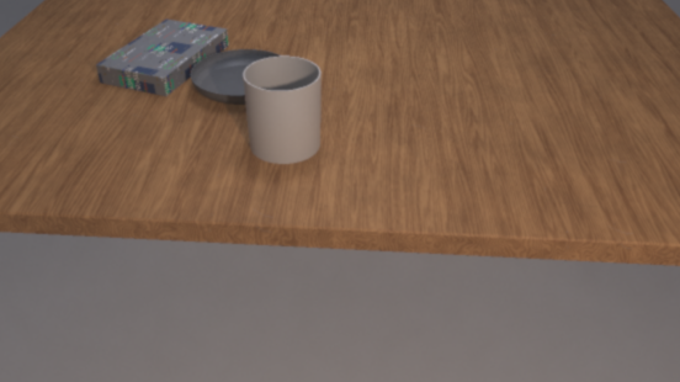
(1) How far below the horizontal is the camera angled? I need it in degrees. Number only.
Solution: 37
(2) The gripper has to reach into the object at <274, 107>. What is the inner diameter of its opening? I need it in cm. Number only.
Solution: 8.5
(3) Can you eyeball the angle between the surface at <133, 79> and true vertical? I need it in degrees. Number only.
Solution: 1
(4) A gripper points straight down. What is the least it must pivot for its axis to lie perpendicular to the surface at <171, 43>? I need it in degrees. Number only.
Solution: 0
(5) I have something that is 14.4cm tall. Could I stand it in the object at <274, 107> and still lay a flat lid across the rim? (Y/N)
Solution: N.
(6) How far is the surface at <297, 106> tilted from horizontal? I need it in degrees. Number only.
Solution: 90
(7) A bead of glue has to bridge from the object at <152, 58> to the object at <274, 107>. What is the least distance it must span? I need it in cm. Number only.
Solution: 13.4
